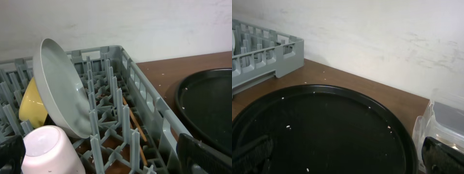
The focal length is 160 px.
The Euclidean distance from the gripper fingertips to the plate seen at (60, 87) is 23.5 centimeters.
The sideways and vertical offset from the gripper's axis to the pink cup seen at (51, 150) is 5.8 centimeters left and 7.4 centimeters down.
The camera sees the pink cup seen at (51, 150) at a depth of 18.3 centimeters.
